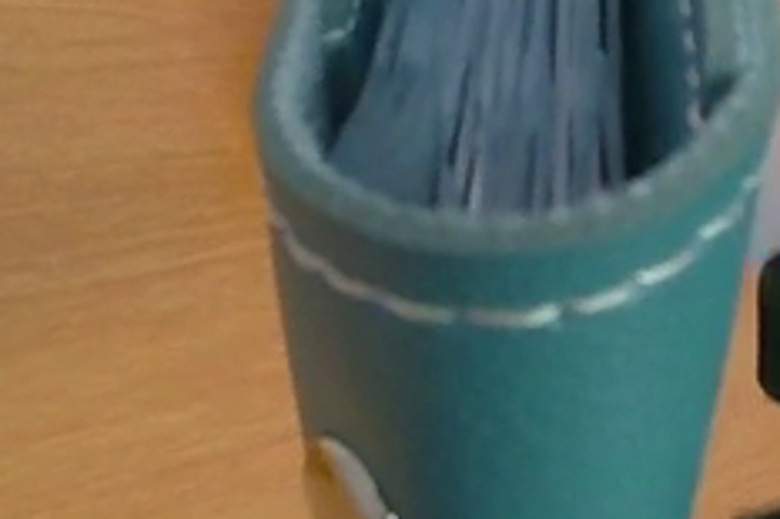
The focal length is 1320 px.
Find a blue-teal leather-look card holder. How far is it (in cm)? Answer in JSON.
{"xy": [507, 373], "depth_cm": 4.4}
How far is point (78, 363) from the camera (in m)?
0.46
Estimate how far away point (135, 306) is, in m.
0.49
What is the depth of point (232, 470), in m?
0.47
